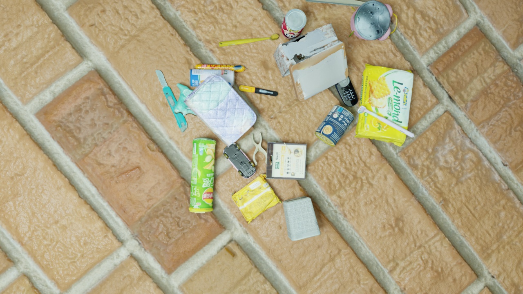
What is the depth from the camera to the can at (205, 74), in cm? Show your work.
Opposite edges: (189, 77), (234, 77)
True size parallel to the image plane: about 13.5 cm
Size in the image = 234 - 189 = 45 px
Focal length: about 370 px
Distance = focal length * true size / size in the image = 370 * 13.5 / 45 = 111.0 cm
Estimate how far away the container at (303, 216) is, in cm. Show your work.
Opposite edges: (295, 198), (305, 238)
True size parallel to the image plane: about 12.6 cm
Size in the image = sqrt((305 - 295)^2 + (238 - 198)^2) = 41 px
Distance = focal length * true size / size in the image = 370 * 12.6 / 41 = 113.7 cm
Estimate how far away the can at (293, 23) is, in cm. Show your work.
Opposite edges: (300, 9), (286, 37)
True size parallel to the image plane: about 9.6 cm
Size in the image = sqrt((300 - 286)^2 + (37 - 9)^2) = 31 px
Distance = focal length * true size / size in the image = 370 * 9.6 / 31 = 114.6 cm
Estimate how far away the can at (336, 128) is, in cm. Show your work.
Opposite edges: (346, 109), (323, 141)
True size parallel to the image plane: about 12.4 cm
Size in the image = sqrt((346 - 323)^2 + (141 - 109)^2) = 39 px
Distance = focal length * true size / size in the image = 370 * 12.4 / 39 = 117.6 cm
